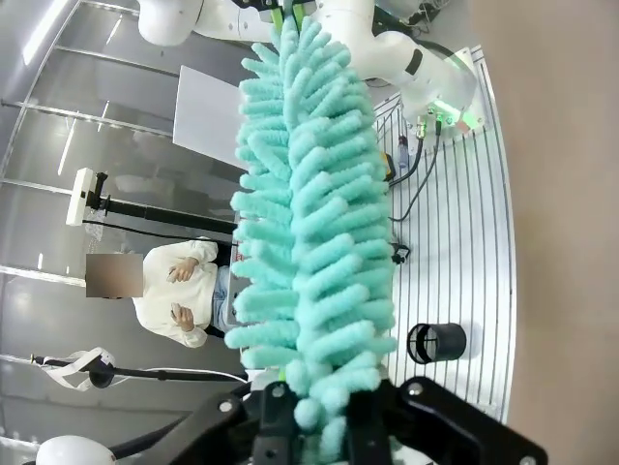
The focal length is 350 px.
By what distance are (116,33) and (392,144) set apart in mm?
2939

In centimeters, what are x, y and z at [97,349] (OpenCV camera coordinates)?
(-74.5, 38.3, 101.7)

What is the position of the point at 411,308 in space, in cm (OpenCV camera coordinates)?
(24.0, 16.3, 79.2)

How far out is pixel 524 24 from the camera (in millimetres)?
444

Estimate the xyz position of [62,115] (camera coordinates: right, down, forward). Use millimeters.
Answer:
(-2014, -1006, 2189)

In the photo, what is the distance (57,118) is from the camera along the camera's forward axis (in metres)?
2.17

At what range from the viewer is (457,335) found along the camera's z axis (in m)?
0.65

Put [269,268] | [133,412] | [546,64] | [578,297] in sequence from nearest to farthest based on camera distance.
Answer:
[269,268]
[578,297]
[546,64]
[133,412]

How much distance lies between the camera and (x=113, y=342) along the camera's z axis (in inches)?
84.40

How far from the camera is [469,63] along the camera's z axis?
70.7cm

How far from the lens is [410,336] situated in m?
0.67

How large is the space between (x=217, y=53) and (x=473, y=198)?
3.01 metres

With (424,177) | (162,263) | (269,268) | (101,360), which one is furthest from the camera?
(162,263)

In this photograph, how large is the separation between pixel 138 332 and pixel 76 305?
0.50 metres

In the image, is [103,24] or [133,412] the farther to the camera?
[103,24]

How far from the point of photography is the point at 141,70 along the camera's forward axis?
2541 mm

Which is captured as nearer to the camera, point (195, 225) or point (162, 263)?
point (195, 225)

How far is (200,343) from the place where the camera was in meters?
1.78

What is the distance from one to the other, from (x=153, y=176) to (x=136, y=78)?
914 millimetres

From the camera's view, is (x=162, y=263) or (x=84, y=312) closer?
(x=162, y=263)

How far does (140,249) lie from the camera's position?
97.02 inches

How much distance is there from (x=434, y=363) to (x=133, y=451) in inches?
23.88

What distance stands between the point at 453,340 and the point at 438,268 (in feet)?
0.57
